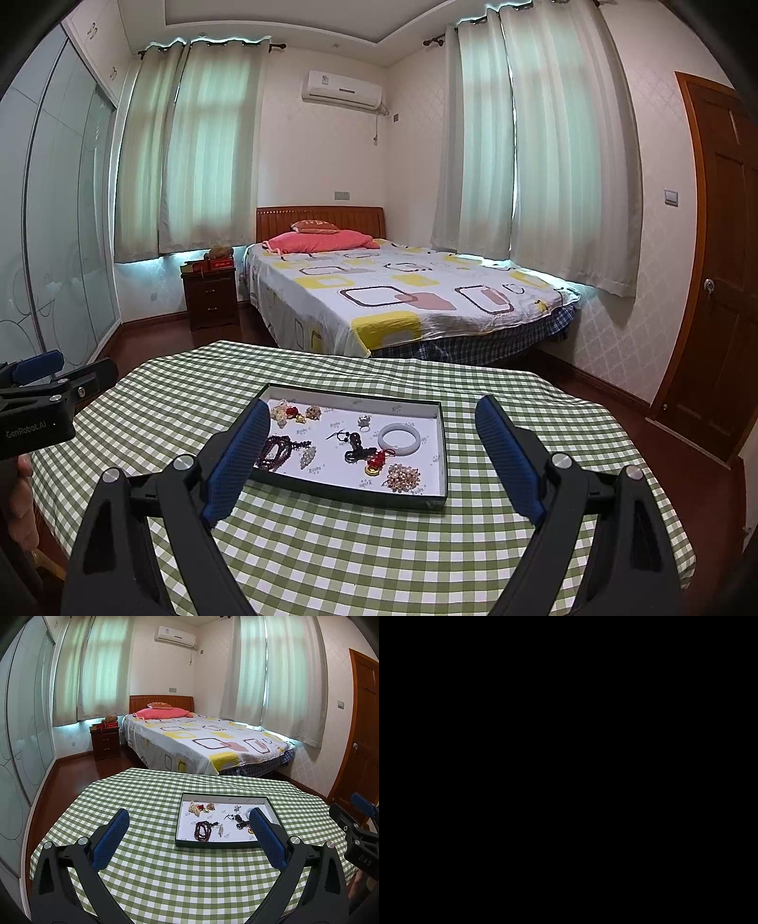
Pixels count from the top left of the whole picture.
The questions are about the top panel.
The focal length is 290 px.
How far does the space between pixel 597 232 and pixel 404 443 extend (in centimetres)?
155.4

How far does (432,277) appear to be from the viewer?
4.506 feet

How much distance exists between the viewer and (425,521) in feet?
0.986

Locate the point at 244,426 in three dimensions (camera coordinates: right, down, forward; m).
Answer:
(-0.045, 0.036, 0.092)

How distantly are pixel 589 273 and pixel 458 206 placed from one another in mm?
1127

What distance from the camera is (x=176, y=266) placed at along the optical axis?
2120mm

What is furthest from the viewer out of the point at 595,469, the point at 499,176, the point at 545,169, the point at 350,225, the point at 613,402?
the point at 350,225

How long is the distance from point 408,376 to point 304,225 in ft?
6.646

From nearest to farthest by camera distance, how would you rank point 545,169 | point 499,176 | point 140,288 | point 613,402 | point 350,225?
point 613,402, point 545,169, point 499,176, point 140,288, point 350,225

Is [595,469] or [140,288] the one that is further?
[140,288]

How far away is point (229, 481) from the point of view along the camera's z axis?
0.074m

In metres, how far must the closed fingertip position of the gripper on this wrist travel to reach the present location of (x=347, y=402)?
0.403

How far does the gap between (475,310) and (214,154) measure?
7.945 feet

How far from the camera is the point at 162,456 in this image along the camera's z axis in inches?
13.87

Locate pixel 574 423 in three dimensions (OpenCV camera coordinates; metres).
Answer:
(0.407, 0.197, 0.454)

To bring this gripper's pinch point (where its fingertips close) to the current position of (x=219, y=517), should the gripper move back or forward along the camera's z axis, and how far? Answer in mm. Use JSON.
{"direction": "back", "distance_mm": 67}

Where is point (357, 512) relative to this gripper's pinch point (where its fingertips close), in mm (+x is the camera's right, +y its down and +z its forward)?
(-18, 202, 185)

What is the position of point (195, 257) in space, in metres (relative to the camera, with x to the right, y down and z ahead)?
(-1.561, -0.597, 2.183)

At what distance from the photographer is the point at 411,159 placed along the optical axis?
8.108 ft

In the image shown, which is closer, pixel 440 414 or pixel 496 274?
pixel 440 414

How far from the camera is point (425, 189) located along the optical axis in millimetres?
2407

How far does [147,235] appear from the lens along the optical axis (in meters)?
1.796

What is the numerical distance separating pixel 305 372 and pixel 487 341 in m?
0.716

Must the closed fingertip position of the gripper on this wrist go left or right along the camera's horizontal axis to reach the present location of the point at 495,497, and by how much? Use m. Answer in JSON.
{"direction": "right", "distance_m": 0.173}

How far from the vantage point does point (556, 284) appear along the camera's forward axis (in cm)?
149.6

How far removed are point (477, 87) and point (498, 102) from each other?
0.832 ft

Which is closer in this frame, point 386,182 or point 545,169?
point 545,169
